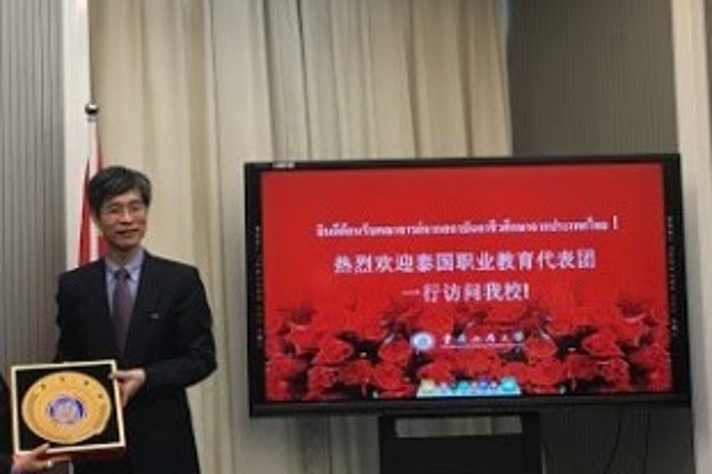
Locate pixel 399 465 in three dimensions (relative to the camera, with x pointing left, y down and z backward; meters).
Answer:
(-0.15, 0.78, -4.19)

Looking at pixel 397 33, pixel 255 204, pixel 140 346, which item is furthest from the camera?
pixel 397 33

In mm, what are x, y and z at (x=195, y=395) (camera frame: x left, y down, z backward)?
(576, 566, -4350)

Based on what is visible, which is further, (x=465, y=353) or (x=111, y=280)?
(x=465, y=353)

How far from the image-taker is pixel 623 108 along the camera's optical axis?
4640mm

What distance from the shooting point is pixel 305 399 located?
13.4 ft

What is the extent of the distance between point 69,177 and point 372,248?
1.03 metres

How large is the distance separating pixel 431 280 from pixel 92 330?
1272 mm

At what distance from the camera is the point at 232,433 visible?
14.5ft

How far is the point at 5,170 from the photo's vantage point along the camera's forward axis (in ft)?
12.5

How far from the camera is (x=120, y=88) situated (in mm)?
4329

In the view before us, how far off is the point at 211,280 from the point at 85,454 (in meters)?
1.49

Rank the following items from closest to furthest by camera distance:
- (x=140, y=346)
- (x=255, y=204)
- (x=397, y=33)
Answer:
(x=140, y=346) < (x=255, y=204) < (x=397, y=33)

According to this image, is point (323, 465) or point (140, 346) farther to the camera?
point (323, 465)

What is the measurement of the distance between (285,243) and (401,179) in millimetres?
455

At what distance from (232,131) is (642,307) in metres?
1.61

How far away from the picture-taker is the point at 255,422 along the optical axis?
449 cm

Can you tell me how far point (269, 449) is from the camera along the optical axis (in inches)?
177

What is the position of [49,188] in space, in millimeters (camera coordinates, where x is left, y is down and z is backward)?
(992, -155, -3888)

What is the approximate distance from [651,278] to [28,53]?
7.25ft

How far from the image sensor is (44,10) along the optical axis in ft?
12.9

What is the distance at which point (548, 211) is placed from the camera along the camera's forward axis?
4.20 meters

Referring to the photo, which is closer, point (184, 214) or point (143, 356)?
point (143, 356)
